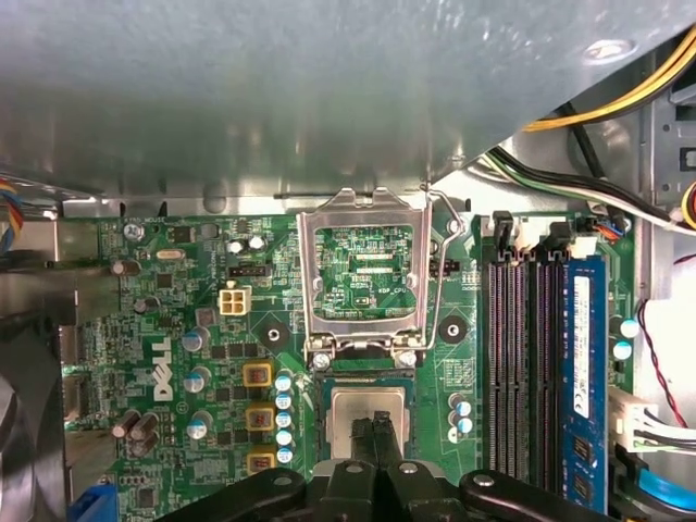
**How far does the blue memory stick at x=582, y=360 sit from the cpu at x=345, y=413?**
9.5 centimeters

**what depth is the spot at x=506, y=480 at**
9.6 centimeters

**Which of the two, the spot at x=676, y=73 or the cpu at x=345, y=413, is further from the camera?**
The cpu at x=345, y=413

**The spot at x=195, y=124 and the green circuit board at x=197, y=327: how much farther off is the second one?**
9.8 centimeters

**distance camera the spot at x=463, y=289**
18.3 centimeters

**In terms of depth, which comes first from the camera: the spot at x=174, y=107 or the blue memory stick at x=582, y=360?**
The spot at x=174, y=107

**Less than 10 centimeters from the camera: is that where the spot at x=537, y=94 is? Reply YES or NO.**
YES

